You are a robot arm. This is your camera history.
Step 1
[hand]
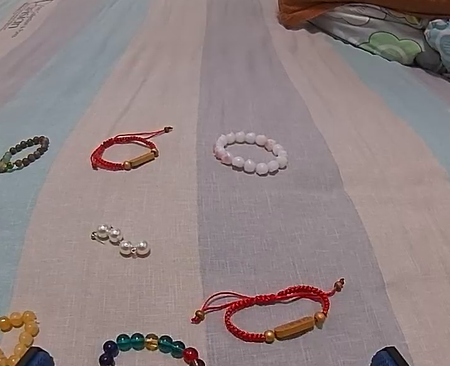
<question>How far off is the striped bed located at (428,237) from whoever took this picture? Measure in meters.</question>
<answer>0.328 meters.</answer>
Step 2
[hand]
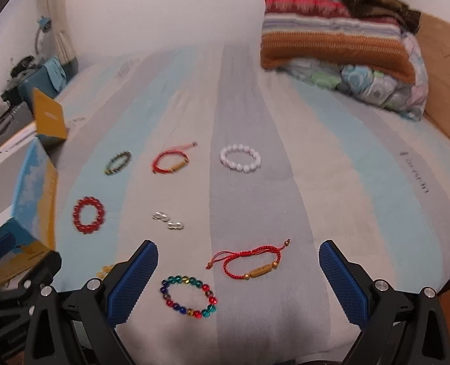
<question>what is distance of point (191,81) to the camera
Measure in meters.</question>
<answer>0.677 meters.</answer>
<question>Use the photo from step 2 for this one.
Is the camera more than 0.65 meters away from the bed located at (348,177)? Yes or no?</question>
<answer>No.</answer>
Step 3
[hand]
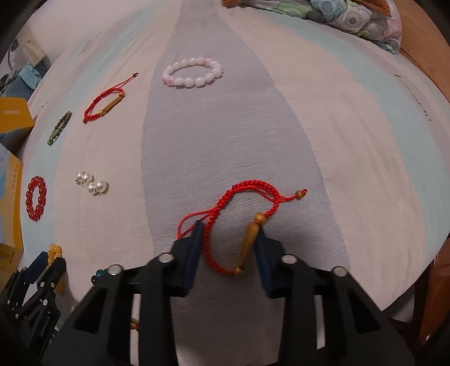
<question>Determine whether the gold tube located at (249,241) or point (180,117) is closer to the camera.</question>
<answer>The gold tube located at (249,241).</answer>
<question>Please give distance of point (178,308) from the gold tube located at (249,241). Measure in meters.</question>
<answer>0.072 meters.</answer>
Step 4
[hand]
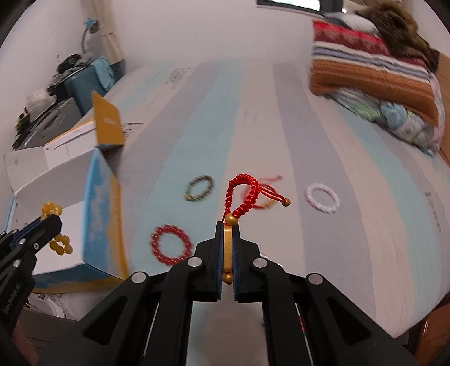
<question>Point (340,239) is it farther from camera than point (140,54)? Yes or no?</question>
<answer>No.</answer>
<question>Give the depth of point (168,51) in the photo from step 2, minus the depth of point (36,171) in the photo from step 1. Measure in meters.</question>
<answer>0.586 meters.</answer>
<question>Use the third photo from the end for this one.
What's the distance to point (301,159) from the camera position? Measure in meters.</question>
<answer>0.370 meters.</answer>
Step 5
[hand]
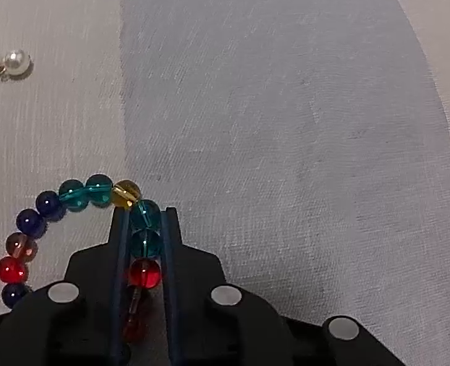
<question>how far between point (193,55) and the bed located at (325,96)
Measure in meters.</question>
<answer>0.057 meters.</answer>
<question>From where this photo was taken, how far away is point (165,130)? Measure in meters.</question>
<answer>0.137 meters.</answer>
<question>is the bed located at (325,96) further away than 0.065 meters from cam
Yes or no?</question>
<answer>Yes.</answer>
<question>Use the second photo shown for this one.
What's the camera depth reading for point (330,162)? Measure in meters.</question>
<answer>0.361 meters.</answer>
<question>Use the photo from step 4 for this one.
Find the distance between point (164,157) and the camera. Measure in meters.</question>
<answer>0.426 meters.</answer>
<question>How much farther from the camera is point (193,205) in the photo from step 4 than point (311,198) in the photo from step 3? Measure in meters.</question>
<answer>0.210 meters.</answer>
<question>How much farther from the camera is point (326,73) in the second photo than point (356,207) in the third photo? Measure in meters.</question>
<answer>0.536 meters.</answer>
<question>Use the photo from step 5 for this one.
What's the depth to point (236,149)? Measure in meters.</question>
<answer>0.138 meters.</answer>
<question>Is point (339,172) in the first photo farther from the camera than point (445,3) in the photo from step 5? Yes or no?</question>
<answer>Yes.</answer>
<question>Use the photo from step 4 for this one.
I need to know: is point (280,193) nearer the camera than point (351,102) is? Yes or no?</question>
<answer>Yes.</answer>
